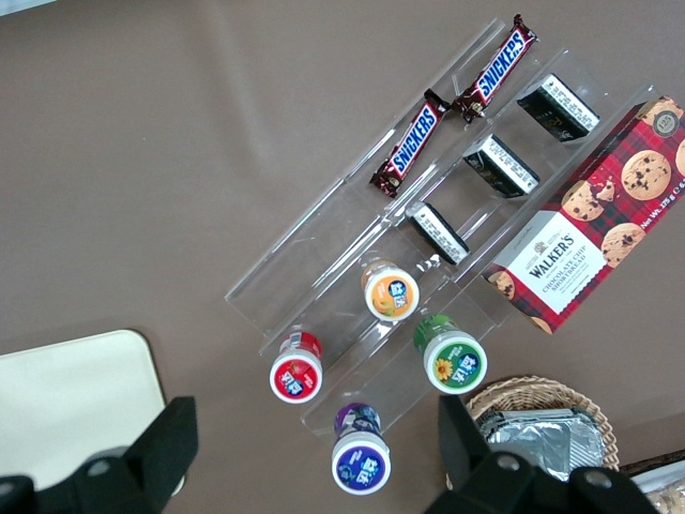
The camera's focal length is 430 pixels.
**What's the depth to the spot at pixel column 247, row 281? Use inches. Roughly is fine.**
Looks like 22 inches.

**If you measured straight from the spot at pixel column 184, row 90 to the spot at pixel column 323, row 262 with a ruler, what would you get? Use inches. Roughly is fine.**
Approximately 11 inches.

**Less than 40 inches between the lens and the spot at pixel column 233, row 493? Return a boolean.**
true

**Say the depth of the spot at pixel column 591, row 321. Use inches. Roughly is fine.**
Looks like 23 inches.

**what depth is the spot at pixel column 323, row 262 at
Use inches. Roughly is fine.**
About 22 inches from the camera.

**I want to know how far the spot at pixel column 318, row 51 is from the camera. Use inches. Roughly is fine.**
21 inches, roughly.

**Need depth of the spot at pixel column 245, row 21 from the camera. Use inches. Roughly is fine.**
Approximately 21 inches.

